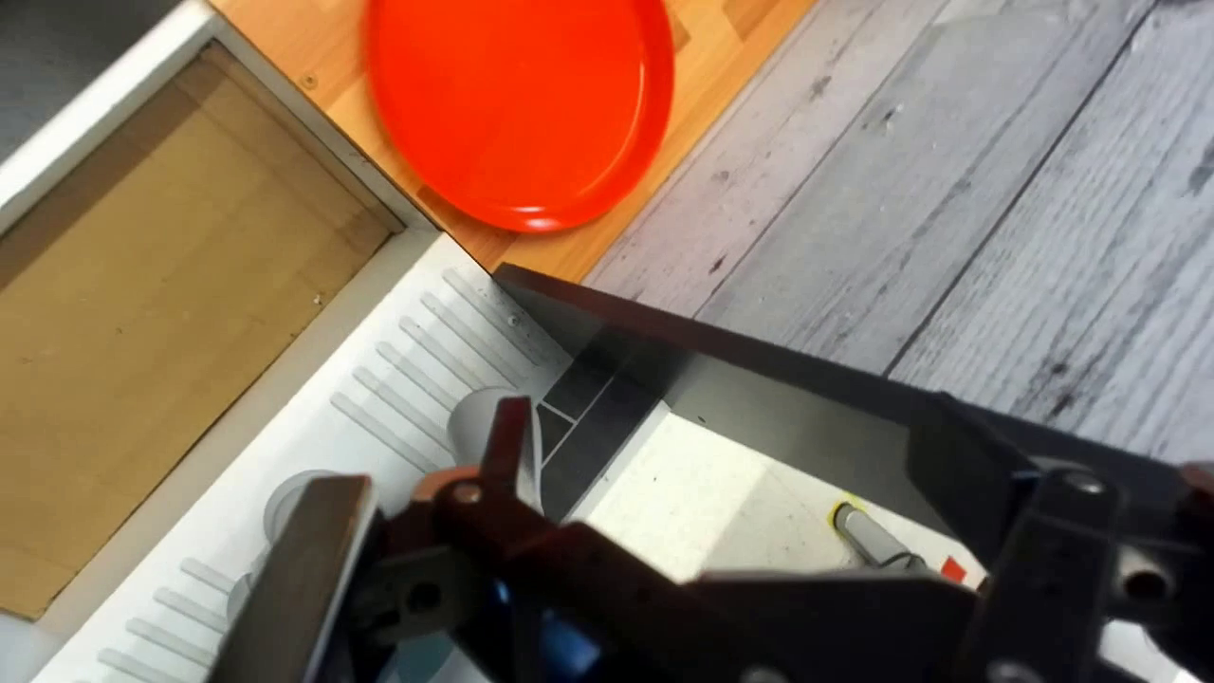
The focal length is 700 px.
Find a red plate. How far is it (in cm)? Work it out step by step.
Position in the image: (524, 83)
Endpoints: (381, 116), (668, 116)
Size in the image = 668 - 381 = 287 px
Actual size ≈ 16.5 cm
Depth = focal length · actual size / size in the image = 700 · 16.5 / 287 = 40.2 cm
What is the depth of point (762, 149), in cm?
39.6
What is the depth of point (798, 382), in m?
0.21
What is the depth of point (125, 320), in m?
0.41
